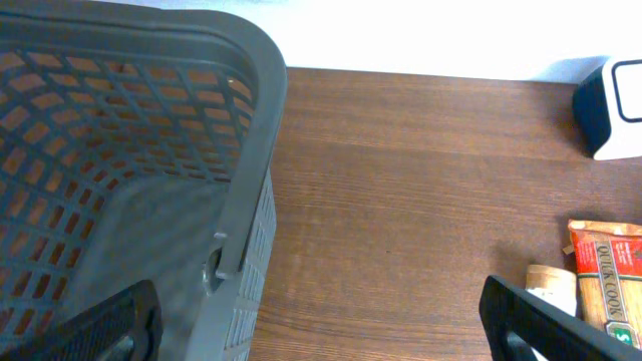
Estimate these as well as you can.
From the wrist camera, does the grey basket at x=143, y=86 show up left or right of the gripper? Left, judging by the image.
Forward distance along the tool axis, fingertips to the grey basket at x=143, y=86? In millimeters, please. Roughly 238 mm ahead of the tips.
